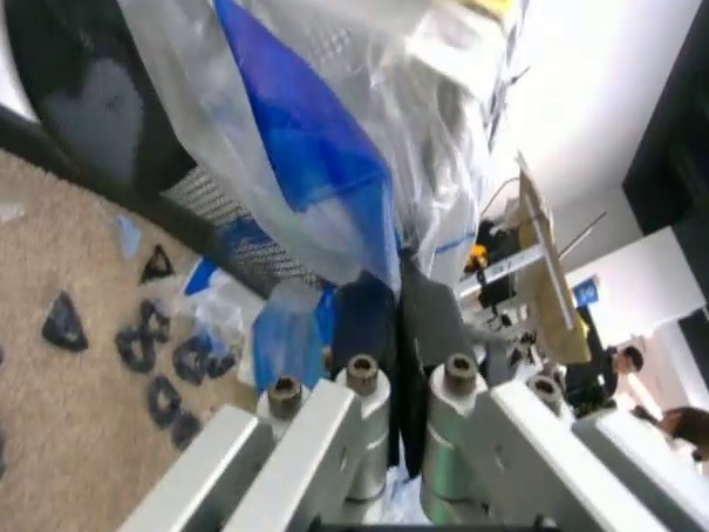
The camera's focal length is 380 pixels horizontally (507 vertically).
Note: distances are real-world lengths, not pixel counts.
What distance is there between the spot at (48, 294) and the spot at (215, 313)? -> 21.6 cm
Please report the distance between the lens and the spot at (48, 294). -> 45.0 cm
If I'm looking through this camera, how far away is the spot at (38, 353)? -> 42.2 cm
Depth estimate for the spot at (27, 404), please. -> 40.0 cm
Am I right that the spot at (45, 442) is closer to the camera than the spot at (215, 313), or not? Answer yes or no. -> Yes
